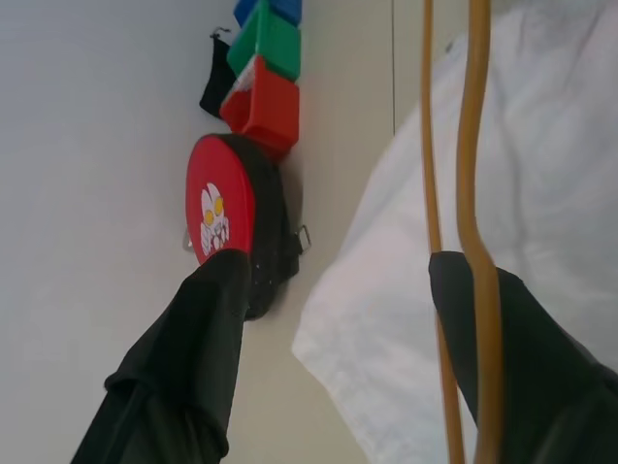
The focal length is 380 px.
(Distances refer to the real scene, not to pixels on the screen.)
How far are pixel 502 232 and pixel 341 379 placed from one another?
0.188 metres

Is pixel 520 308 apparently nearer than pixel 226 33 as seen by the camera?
Yes

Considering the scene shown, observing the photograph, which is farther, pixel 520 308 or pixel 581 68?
pixel 581 68

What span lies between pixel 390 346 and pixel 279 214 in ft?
0.681

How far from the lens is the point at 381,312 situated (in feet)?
1.013

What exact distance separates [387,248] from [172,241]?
0.422 m

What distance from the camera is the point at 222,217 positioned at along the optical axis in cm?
46.2

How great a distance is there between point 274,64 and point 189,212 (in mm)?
243

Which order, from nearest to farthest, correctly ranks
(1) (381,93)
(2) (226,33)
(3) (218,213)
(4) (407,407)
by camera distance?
1. (4) (407,407)
2. (1) (381,93)
3. (3) (218,213)
4. (2) (226,33)

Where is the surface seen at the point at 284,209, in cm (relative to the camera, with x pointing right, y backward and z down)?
(-2.9, -46.7, -2.7)

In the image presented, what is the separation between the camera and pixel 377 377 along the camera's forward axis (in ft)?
0.978

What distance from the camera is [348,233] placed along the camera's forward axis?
0.365 meters

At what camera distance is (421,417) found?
258mm

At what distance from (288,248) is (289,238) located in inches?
0.49

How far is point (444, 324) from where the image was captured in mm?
79

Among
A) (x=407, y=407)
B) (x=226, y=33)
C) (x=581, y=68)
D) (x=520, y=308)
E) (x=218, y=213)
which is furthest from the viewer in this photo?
(x=226, y=33)

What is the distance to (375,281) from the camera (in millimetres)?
317

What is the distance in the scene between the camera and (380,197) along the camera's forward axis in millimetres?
326

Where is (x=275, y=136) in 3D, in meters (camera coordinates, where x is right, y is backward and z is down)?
(-0.046, -0.518, -0.129)

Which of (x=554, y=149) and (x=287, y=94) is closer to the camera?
(x=554, y=149)

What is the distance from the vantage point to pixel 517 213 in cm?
22.7

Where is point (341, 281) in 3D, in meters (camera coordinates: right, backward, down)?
(0.029, -0.344, 0.044)

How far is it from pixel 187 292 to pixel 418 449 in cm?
24.6
